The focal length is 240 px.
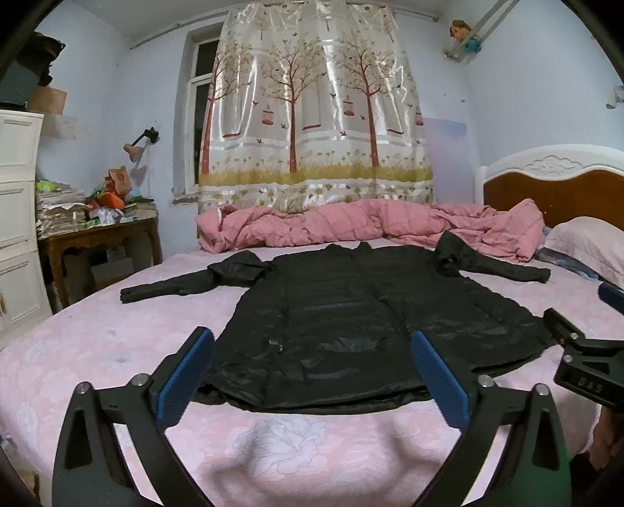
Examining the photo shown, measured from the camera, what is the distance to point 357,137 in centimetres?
132.9

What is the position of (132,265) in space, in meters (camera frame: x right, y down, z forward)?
(-1.315, 0.037, 1.409)

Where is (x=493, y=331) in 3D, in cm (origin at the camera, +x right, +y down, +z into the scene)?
(27.3, 10.5, 26.8)

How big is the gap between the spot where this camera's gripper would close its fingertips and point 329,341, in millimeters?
197

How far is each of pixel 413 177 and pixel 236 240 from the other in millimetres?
1185

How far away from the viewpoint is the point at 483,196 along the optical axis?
1397 mm

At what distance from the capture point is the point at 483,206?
0.993 meters

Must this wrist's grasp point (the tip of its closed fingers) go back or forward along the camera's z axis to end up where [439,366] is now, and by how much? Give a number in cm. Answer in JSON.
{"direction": "back", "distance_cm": 5.5}

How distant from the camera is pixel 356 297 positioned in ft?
1.524

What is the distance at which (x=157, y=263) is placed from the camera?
4.942 ft

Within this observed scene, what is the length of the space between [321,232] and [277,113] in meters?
0.925

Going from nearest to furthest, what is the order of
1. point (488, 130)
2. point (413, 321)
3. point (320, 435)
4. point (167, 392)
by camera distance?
point (167, 392) < point (320, 435) < point (413, 321) < point (488, 130)

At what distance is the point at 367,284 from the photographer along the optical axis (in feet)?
1.748

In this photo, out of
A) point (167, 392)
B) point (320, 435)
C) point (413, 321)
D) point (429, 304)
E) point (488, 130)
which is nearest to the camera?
point (167, 392)

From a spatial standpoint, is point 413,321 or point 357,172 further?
point 357,172

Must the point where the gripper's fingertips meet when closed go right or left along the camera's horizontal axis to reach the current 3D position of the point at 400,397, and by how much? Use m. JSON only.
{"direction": "right", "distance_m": 0.093}

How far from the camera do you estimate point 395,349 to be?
0.914ft

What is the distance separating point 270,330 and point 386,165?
53.97 inches

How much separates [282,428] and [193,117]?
2091 millimetres

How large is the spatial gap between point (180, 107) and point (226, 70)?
50.8 centimetres

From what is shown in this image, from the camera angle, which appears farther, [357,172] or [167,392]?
[357,172]

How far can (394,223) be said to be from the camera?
113.9cm

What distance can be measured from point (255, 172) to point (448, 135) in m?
1.444

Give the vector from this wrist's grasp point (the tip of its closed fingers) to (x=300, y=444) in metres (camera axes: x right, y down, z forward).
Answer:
(-0.009, 0.128, 0.037)

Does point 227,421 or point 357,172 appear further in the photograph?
point 357,172

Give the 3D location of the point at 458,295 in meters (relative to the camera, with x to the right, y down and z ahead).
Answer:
(0.307, 0.072, 0.424)

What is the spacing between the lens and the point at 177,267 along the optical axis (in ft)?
2.835
